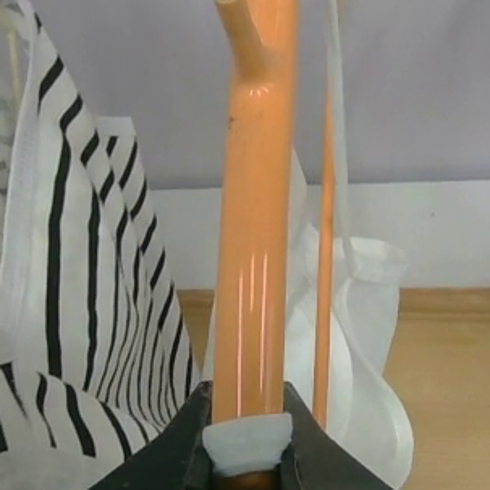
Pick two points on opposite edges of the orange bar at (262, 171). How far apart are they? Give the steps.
Physical size ~ 1.1 cm
Edges: (226, 170), (289, 173)
Size in the image = sqrt((289 - 226)**2 + (173 - 170)**2) = 63 px
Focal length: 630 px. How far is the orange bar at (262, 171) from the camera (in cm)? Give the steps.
Depth = focal length * physical size / size in the image = 630 * 1.1 / 63 = 11.0 cm
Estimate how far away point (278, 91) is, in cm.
10.9
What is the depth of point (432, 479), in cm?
57.6
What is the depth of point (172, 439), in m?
0.103
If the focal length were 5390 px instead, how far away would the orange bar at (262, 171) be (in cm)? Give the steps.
Depth = focal length * physical size / size in the image = 5390 * 1.1 / 63 = 94.1 cm
